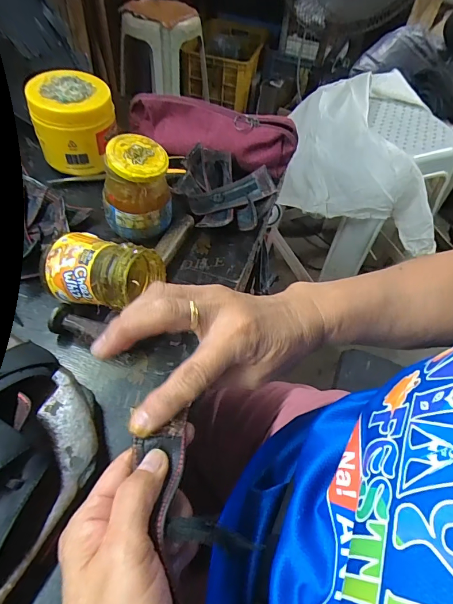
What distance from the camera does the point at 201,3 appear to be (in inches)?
92.27

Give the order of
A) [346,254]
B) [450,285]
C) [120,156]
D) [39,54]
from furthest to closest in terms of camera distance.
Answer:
1. [346,254]
2. [39,54]
3. [120,156]
4. [450,285]

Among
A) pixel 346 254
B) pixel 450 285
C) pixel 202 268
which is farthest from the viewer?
pixel 346 254

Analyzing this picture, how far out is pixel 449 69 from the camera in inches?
41.43

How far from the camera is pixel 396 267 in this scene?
13.17 inches

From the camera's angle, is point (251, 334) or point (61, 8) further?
point (61, 8)

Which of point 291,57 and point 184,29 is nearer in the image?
point 184,29

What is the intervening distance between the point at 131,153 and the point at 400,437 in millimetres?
334

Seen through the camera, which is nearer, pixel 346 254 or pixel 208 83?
pixel 346 254

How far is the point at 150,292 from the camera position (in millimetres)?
258

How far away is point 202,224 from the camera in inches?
16.98

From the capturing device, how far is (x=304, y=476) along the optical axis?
0.24 metres

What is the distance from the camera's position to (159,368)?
1.135 ft

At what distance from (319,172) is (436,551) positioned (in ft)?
3.03

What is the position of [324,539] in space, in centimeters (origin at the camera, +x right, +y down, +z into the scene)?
(5.8, 14.1, 22.8)

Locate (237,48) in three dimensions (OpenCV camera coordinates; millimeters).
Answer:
(60, -1362, 2071)

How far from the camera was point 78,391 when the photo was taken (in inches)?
12.17

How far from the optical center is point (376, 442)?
0.20 m

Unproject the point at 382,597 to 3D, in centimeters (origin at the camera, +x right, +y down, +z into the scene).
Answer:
(6.2, 11.7, 15.3)

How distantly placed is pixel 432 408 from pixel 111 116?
46.3 cm

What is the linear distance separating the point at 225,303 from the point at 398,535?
0.15 meters

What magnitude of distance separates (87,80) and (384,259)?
115.5 cm

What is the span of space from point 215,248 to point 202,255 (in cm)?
1.9
